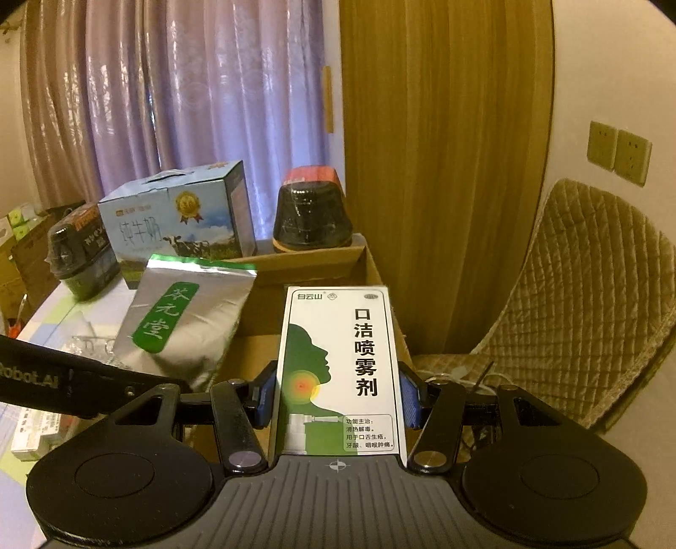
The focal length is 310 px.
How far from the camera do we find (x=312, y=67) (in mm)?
1054

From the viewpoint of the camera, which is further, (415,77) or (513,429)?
(415,77)

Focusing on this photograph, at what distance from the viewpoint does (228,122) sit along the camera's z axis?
1.172 m

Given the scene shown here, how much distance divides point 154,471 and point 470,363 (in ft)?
2.695

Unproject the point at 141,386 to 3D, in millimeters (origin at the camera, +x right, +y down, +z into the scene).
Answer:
(-76, 35, 102)

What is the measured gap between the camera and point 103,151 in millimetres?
1110

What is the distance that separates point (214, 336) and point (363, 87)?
22.04 inches

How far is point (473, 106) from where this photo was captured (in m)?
0.530

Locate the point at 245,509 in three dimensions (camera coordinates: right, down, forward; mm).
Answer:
(-16, 37, 44)

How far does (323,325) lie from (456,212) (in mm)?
634

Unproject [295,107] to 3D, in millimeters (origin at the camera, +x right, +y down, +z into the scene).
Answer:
(-171, -779, 1143)

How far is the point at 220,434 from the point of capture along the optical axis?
0.067 meters

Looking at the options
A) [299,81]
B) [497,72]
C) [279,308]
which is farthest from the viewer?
[299,81]

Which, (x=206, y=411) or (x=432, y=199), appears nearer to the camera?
(x=206, y=411)

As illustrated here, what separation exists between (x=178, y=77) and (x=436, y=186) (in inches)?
48.00

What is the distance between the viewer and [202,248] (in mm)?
509

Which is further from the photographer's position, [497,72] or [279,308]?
[497,72]

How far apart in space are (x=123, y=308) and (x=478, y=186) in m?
0.788

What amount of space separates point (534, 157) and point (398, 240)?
0.402 meters

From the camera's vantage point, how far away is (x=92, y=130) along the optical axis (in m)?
1.039

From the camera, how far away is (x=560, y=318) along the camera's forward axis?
532 mm

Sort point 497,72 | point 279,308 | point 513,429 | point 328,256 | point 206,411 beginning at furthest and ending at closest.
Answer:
point 497,72 → point 279,308 → point 328,256 → point 206,411 → point 513,429

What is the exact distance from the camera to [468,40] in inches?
17.39
